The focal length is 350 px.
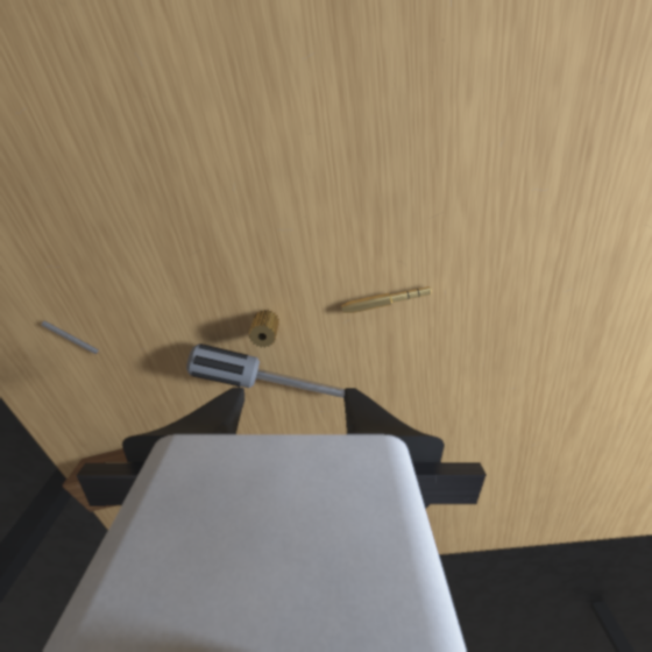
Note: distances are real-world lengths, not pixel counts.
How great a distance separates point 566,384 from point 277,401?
0.828 feet

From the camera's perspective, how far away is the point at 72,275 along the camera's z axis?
25.1 centimetres

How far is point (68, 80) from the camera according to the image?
0.194 metres

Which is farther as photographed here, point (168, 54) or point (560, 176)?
point (560, 176)

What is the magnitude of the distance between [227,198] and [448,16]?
0.155 meters

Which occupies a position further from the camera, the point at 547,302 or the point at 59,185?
the point at 547,302

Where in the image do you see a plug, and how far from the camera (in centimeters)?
(383, 300), 25.4 centimeters

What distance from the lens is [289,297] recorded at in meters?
0.262

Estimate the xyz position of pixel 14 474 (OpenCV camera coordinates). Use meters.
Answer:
(-1.325, 0.632, 1.502)

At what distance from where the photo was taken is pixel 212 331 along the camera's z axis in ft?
0.903

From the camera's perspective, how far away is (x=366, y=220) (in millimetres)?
234

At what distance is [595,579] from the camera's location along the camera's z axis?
2016mm

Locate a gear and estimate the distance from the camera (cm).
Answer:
[264,328], 24.7 cm

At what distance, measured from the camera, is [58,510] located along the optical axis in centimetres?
135.3

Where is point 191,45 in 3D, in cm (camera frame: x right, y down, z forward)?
(-7.1, -14.9, 18.7)

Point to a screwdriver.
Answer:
(243, 370)

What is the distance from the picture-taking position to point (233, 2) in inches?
7.04

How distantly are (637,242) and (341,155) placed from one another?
21.3 cm

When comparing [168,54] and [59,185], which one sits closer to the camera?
[168,54]

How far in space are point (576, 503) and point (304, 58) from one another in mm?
493
